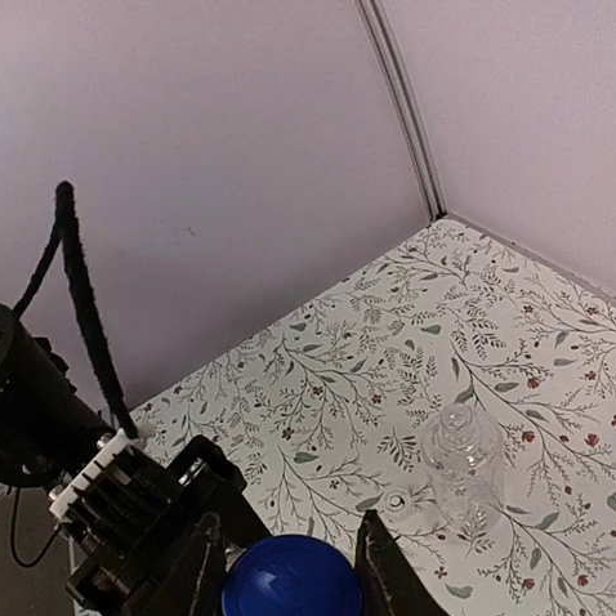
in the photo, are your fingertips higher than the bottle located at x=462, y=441 no
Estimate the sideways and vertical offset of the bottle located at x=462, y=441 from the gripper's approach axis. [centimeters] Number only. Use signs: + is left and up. [-13.2, -13.3]
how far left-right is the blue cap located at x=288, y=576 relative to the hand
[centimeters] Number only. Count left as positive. 0.1
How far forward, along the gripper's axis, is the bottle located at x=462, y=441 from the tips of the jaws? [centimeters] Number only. 16.8
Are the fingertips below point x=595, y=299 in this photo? yes
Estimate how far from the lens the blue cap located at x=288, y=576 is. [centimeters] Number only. 7.7
